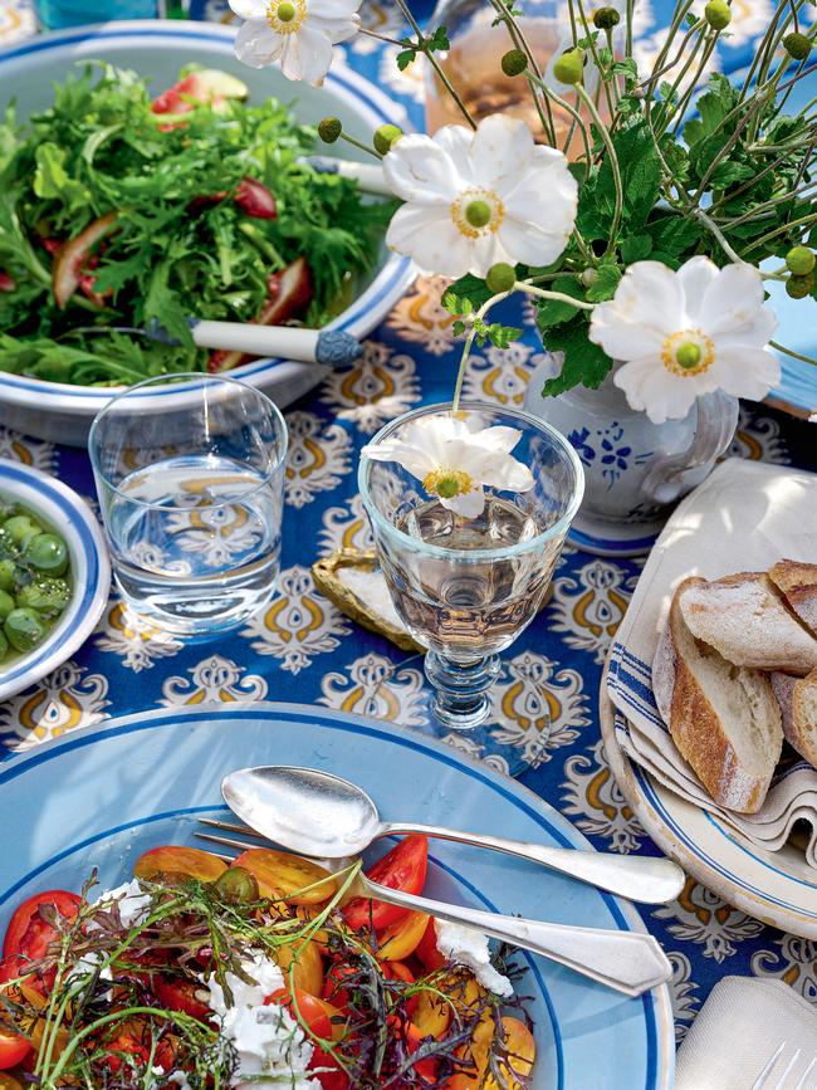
Prompt: Along its longest axis, how long is the silver fork at <536, 935>? Report lengths in millimetres. No need to be exact.
Response: 186

Prompt: depth from camera for the crusty bread slice at <718, 713>
Report lengths in millimetres. No need to be exact.
Response: 748

Prompt: The silver fork at <536, 935> — depth? Report lengths in millimetres. No need to be exact.
Response: 702

Prompt: I want to know how far the sliced tomato in salad at <391, 876> is from the camera. Report lengths in millimetres. No need to be exact.
Response: 726

